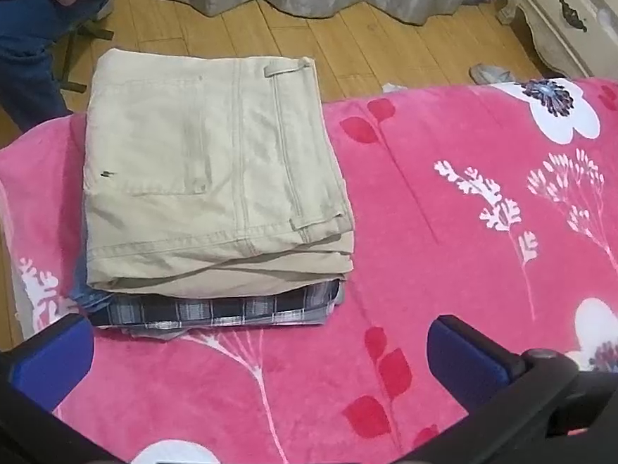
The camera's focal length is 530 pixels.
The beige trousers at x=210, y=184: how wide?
~236 millimeters.
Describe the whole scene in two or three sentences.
A neat stack of clothes, with a beige garment on top and plaid fabric below, sits on a bright pink cover patterned with white flowers and red leaves. Two dark gripper fingers with blue pads reach in from the bottom corners. Behind the cover are a wooden floor, part of a pale piece of furniture and someone's or something's blue denim at the upper left.
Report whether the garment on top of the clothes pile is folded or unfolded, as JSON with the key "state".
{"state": "folded"}
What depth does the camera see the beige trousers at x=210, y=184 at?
~451 millimeters.
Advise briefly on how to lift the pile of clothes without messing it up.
Support it from underneath and keep it level.
